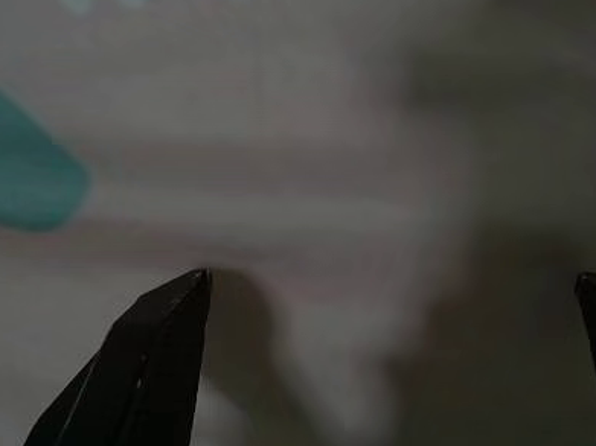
Operator: Is the separation between the point at <480, 212> and the camera under 9 centimeters? Write 1 for yes and 0 for no.
Robot: 0
Operator: So how far away from us is the point at <317, 226> in this picture? Round it.
Robot: 12 centimeters
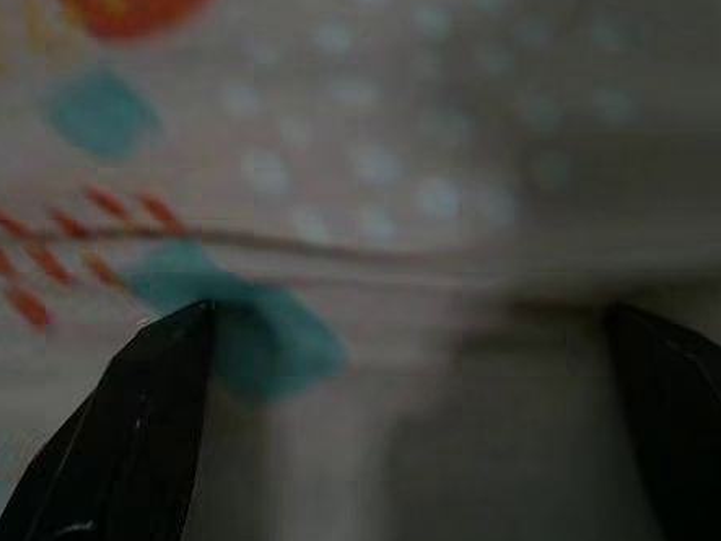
Operator: Is the separation between the point at <656, 473> and the camera under 20 centimeters? Write 1 for yes and 0 for no.
Robot: 1
Operator: So how far away from us is the point at <49, 222> in this picture? Round it.
Robot: 11 centimeters
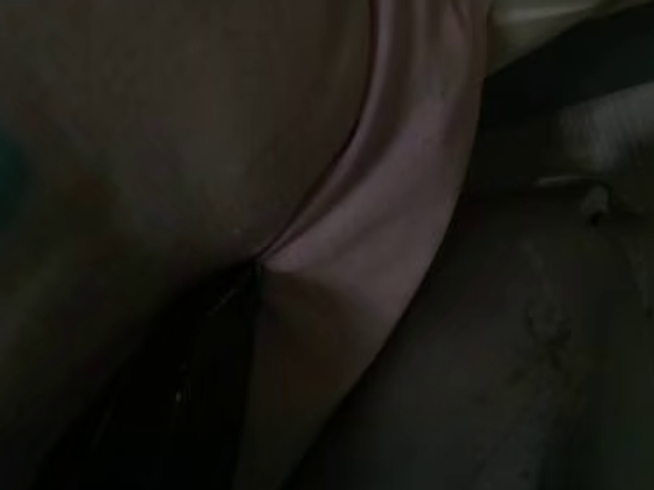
Operator: Is the separation between the point at <177, 39> and the camera under 6 centimeters? Write 1 for yes and 0 for no.
Robot: 0
Operator: So how far away from us is the point at <295, 29> in this picture? Round it.
Robot: 9 centimeters
